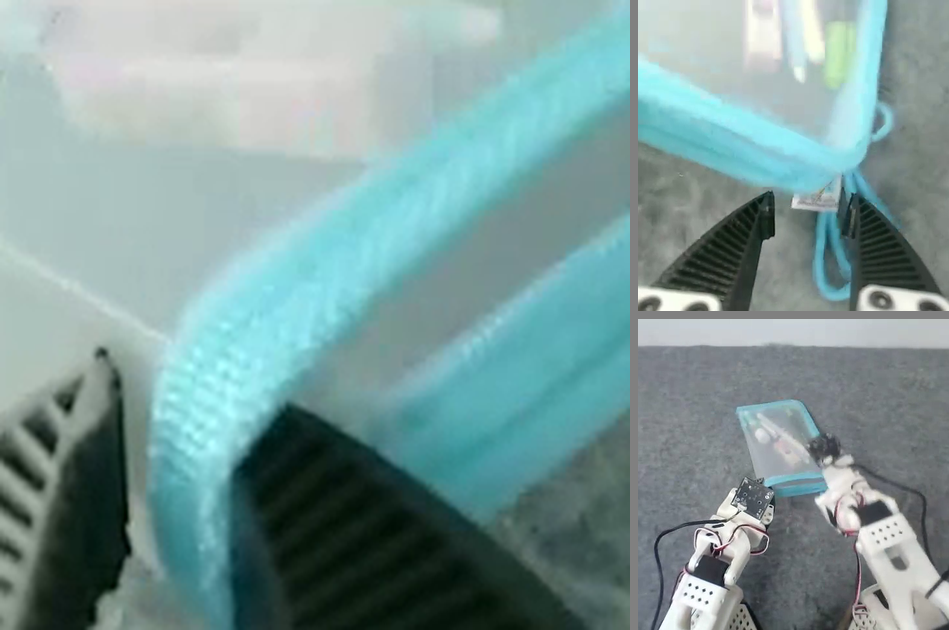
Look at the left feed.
Query: From this vantage point, how far off is the point at [599, 357]?
Result: 14.6 cm
Query: how far is the point at [532, 438] from the point at [371, 409] in real life
Result: 2.2 cm
Query: Depth-wise, which is further back, the point at [4, 7] or the point at [231, 529]?
Result: the point at [4, 7]
